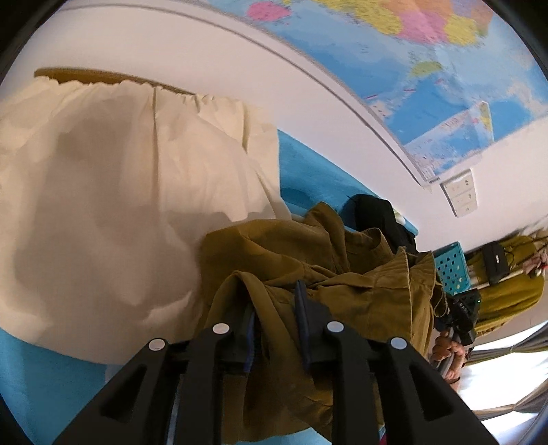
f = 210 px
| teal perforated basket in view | 1 |
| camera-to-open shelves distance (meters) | no open shelves in view |
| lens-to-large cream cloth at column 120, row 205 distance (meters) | 0.104 |
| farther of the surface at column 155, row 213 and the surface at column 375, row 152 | surface at column 375, row 152 |
